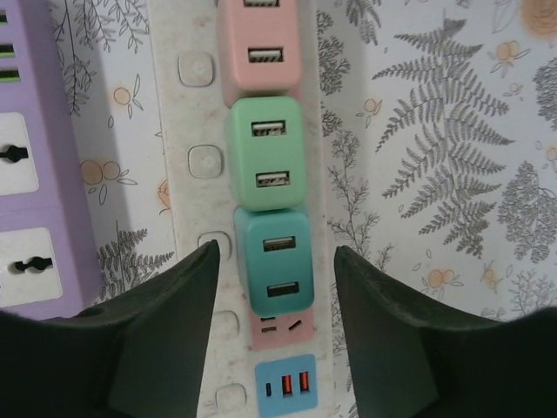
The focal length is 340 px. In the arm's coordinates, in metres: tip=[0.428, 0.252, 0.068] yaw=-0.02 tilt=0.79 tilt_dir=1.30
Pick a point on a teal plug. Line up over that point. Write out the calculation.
Teal plug: at (273, 239)
Going straight down, the gripper lands at: (276, 251)
Gap right in the image ≈ -0.006 m
Gap up in the image ≈ 0.010 m
Image right, in the arm's axes = (cos(yaw), sin(yaw)) = (cos(-0.02), sin(-0.02)) = (1.000, -0.020)
Image up, in the arm's axes = (-sin(yaw), cos(yaw)) = (0.020, 1.000)
Move = gap right × image right + gap up × image up = -0.006 × (1.000, -0.020) + 0.010 × (0.020, 1.000) = (-0.006, 0.010) m
New position = tip + move = (0.428, 0.252) + (-0.006, 0.010) = (0.422, 0.262) m
Length of the move = √((-0.006)² + 0.010²) = 0.012 m
Lined up before moving (within 0.02 m)? 0.012 < 0.02, so yes
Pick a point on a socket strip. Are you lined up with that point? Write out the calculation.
Socket strip: at (194, 111)
Going straight down, the gripper lands at: (276, 251)
Gap right in the image ≈ -0.033 m
Gap up in the image ≈ 0.061 m
Image right, in the arm's axes = (cos(yaw), sin(yaw)) = (cos(-0.02), sin(-0.02)) = (1.000, -0.020)
Image up, in the arm's axes = (-sin(yaw), cos(yaw)) = (0.020, 1.000)
Move = gap right × image right + gap up × image up = -0.033 × (1.000, -0.020) + 0.061 × (0.020, 1.000) = (-0.032, 0.062) m
New position = tip + move = (0.428, 0.252) + (-0.032, 0.062) = (0.396, 0.314) m
Length of the move = √((-0.032)² + 0.062²) = 0.070 m
Lined up (within 0.02 m)? 0.070 ≥ 0.02, so no
